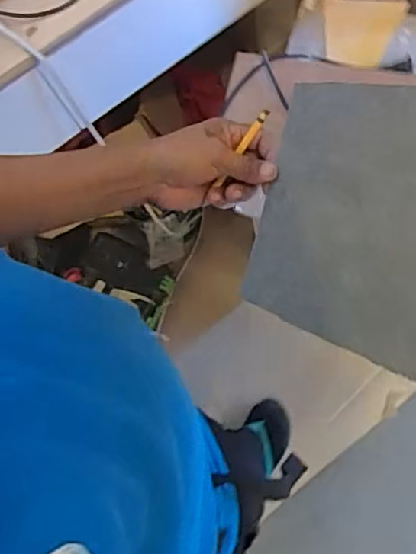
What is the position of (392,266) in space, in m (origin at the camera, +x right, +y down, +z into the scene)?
(0.137, -0.010, 0.439)

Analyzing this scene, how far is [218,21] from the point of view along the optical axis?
0.967 metres

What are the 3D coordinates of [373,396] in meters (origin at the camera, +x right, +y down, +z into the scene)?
(0.371, 0.250, 1.381)

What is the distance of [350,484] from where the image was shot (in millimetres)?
1456

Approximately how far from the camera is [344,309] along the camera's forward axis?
1.563 ft

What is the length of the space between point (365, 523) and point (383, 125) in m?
1.149

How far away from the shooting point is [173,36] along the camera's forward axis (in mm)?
934

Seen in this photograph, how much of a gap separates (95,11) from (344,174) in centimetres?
50.6

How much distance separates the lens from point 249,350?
4.786 feet

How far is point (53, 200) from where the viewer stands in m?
0.540

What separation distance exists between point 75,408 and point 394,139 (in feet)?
0.966

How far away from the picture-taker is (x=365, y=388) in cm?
138.3

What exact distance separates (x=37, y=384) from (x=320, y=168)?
0.977 ft

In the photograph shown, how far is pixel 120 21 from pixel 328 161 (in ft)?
1.631

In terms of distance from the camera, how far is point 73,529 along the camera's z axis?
27.4 cm

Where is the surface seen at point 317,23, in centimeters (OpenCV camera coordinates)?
(19.9, -46.1, 100.5)

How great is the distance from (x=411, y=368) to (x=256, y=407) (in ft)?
3.344

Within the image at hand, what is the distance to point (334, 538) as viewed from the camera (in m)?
1.400
